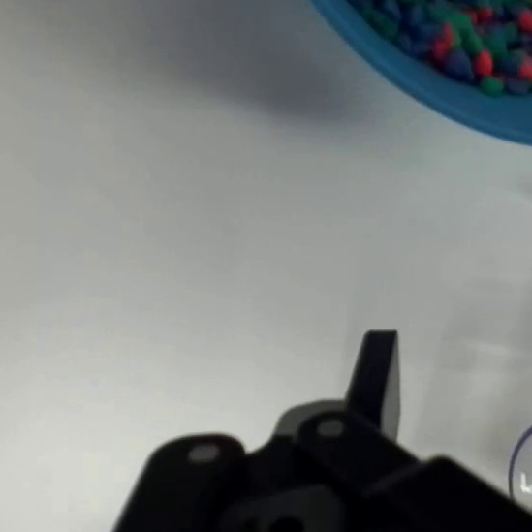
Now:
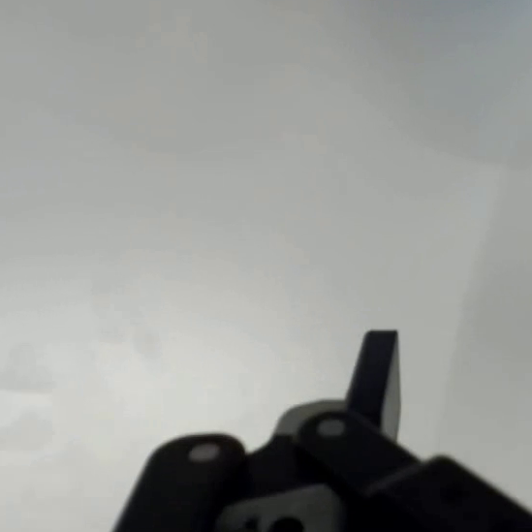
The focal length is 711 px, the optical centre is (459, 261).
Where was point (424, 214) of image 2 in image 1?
hidden
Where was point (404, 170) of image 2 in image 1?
[262, 374]
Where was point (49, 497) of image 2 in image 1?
out of view
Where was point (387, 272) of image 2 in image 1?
out of view
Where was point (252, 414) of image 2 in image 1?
out of view
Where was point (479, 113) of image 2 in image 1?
[384, 283]
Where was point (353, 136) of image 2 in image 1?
[170, 330]
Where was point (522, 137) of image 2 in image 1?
[456, 312]
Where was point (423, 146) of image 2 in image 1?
[294, 337]
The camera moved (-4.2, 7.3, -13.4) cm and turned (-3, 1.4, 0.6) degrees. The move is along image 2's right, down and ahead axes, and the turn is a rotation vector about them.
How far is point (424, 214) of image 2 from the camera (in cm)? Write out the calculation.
Same point in image 1: hidden, so can't triangulate
Depth by eye: about 38.1 cm
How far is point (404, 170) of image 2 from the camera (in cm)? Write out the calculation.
Same point in image 1: (262, 374)
Lens distortion: small
Corrected for the turn = (262, 374) rotated by (3, -1.4, -0.6) degrees = (246, 339)
Shift in y = 339 - 170 = 169 px
Pixels from centre = 339 - 261 = 78 px
Depth = (focal length * move down - pixels from centre * move ahead) / shift = (711 * 7.3 - 78 * (-13.4)) / 169 = (5190.3 - (-1045.2)) / 169 = 6235.5 / 169 = 36.9 cm
